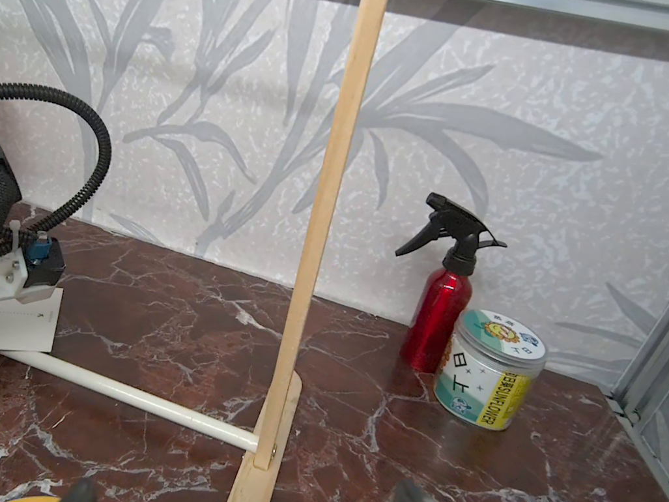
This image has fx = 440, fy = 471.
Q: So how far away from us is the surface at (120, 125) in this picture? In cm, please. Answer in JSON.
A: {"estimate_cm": 60.9}
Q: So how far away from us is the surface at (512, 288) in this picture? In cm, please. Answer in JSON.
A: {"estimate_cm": 64.9}
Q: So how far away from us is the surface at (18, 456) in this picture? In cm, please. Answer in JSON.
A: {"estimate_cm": 29.4}
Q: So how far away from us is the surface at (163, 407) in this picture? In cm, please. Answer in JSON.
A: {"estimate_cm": 35.2}
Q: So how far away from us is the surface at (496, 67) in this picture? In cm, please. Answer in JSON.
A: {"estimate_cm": 55.6}
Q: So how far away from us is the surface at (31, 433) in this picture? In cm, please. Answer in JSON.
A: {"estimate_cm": 31.2}
